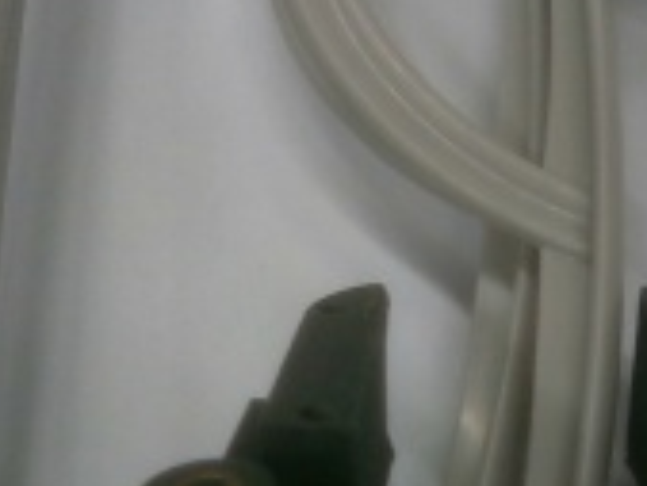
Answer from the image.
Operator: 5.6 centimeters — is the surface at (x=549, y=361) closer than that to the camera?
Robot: No
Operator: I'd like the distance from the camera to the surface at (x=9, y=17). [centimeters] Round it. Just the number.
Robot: 16
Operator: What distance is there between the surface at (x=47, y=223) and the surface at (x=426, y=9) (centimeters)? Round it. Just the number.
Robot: 8
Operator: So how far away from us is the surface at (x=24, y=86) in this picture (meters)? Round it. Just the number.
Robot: 0.17
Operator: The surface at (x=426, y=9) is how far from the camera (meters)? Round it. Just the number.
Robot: 0.15
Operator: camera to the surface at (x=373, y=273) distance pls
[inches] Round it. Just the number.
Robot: 5
